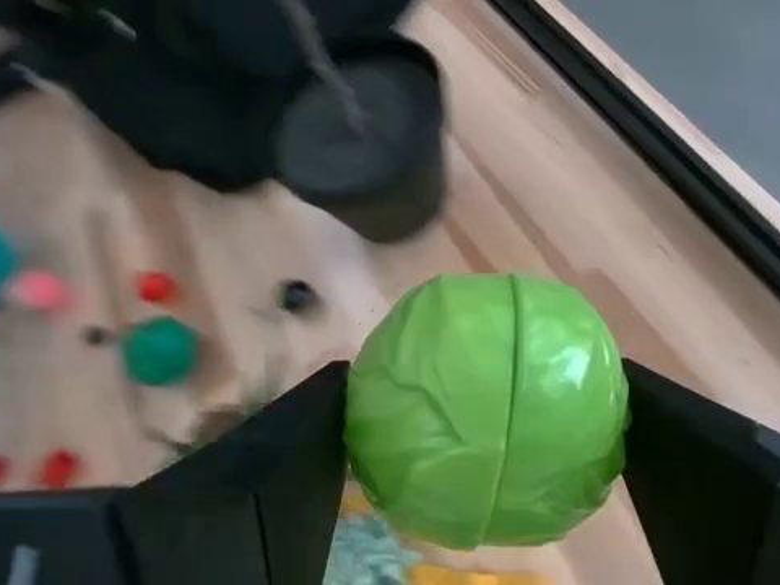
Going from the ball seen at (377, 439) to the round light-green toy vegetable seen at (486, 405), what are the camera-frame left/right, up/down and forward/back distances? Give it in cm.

1.8 right / 0.7 up / 0.6 back

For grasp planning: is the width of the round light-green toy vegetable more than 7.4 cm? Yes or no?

no

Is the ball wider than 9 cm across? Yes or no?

no

